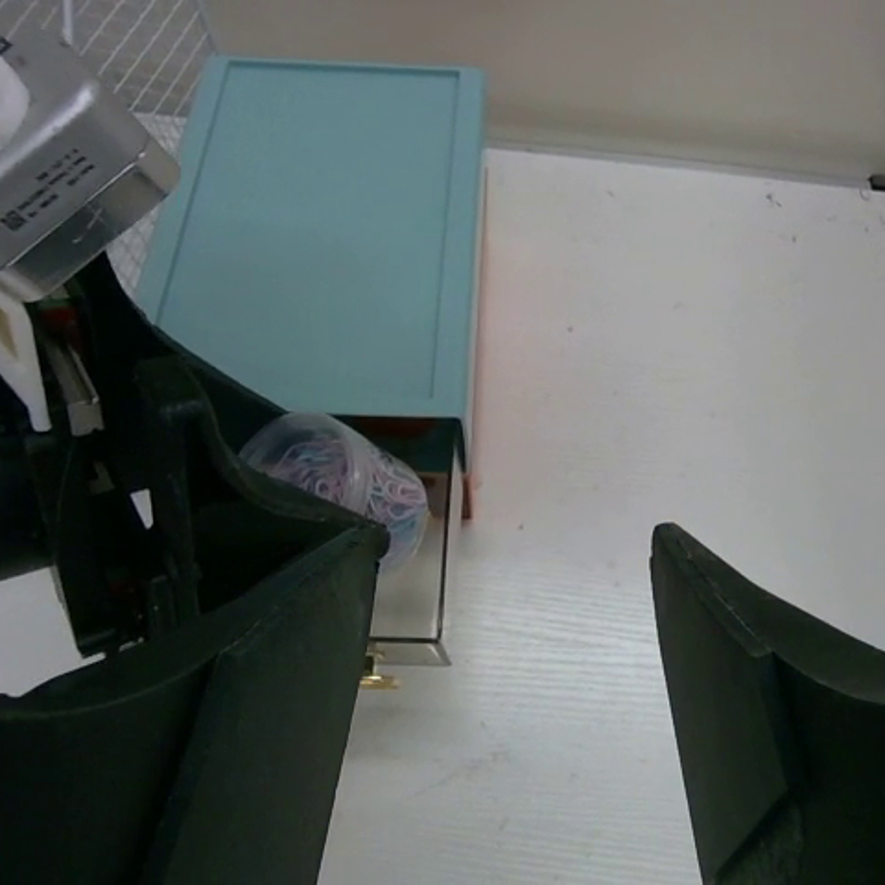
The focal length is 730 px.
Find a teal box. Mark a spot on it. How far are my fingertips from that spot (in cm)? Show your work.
Where the fingertips would meet: at (512, 542), depth ≈ 14.9 cm
Teal box: at (310, 266), depth ≈ 36.0 cm
Ahead = object depth - fingertip depth = 36.0 - 14.9 = 21.1 cm
Right of the fingertips ≈ -10.7 cm
Down from the fingertips ≈ -10.9 cm
Straight-line distance = √(ahead² + right² + down²) = √(21.1² + (-10.7)² + (-10.9)²) = 26.0 cm
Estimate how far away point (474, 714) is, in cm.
41.3
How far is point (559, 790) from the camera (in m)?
0.399
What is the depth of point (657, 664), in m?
0.430
